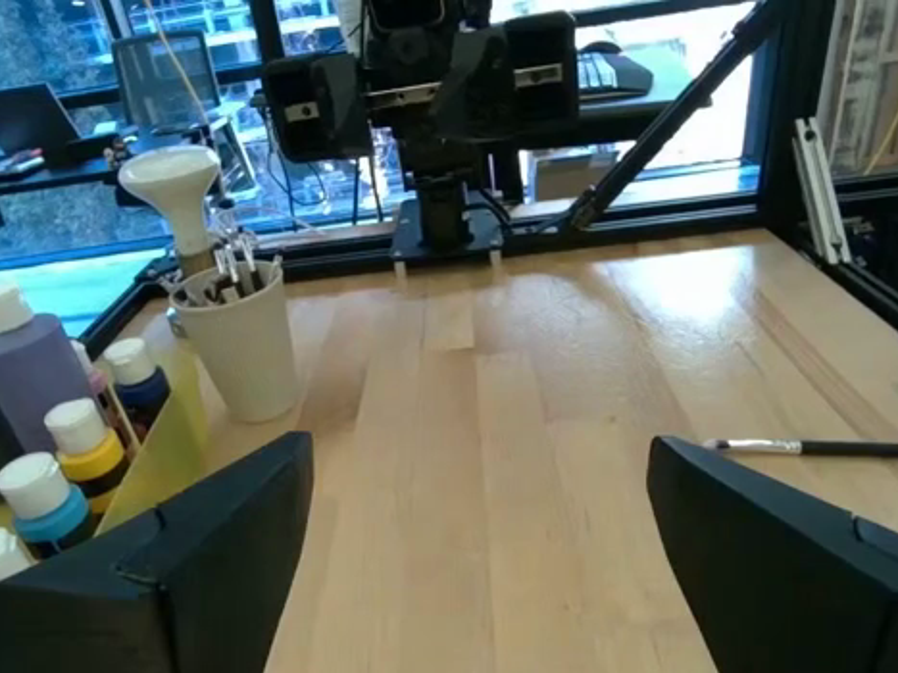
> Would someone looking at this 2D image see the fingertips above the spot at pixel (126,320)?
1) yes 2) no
2
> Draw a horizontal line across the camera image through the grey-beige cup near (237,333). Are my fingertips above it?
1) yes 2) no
2
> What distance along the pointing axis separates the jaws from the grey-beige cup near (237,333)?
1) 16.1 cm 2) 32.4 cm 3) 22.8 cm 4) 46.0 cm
2
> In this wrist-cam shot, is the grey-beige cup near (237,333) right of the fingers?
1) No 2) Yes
1
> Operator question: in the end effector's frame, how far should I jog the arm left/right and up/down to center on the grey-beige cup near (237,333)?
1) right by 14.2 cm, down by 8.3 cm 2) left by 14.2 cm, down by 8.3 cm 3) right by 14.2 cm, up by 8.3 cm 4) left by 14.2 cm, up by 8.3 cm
2
